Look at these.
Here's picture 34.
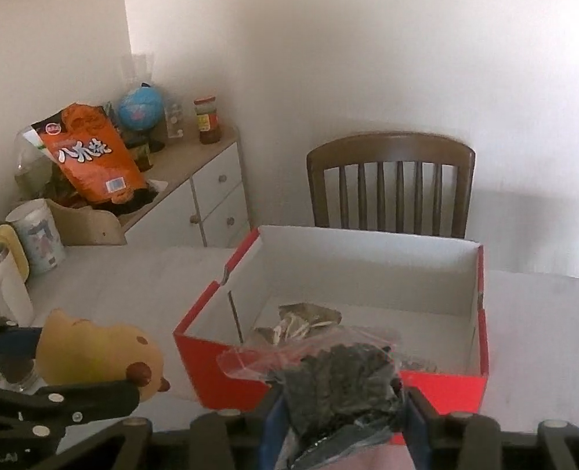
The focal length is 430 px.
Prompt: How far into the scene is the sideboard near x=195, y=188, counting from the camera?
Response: 1079 mm

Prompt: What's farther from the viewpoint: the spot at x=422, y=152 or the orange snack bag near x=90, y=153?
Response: The spot at x=422, y=152

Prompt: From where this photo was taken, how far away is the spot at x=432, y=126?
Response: 1132 mm

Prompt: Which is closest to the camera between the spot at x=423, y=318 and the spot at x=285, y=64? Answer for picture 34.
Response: The spot at x=423, y=318

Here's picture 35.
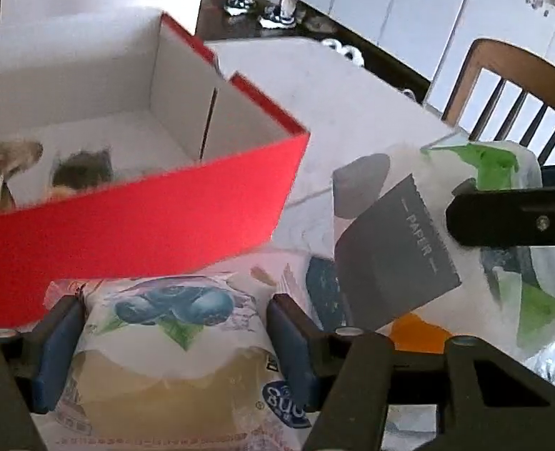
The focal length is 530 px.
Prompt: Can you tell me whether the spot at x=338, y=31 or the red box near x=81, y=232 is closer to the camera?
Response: The red box near x=81, y=232

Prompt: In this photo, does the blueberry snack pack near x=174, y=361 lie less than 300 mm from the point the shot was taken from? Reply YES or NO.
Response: YES

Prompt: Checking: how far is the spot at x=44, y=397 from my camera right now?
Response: 94 mm

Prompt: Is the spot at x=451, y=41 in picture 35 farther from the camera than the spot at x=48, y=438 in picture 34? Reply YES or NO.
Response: YES

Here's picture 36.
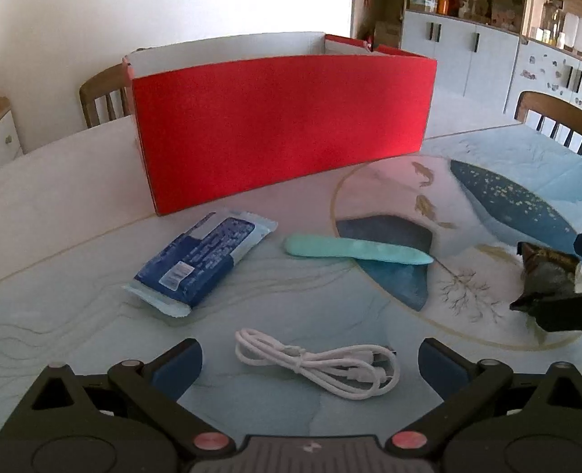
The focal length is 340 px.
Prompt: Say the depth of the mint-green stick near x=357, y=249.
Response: 206 mm

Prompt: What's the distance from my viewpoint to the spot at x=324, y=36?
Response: 421 mm

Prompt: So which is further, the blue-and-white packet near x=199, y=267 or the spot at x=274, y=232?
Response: The spot at x=274, y=232

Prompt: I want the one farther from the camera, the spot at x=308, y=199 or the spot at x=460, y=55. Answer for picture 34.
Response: The spot at x=308, y=199

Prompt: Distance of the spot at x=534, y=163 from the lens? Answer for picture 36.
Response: 364 mm

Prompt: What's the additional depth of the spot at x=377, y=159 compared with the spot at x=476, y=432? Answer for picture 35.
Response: 138 mm

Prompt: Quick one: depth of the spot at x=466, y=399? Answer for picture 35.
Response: 79 mm

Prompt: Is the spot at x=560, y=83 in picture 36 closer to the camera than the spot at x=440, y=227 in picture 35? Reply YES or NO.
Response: NO

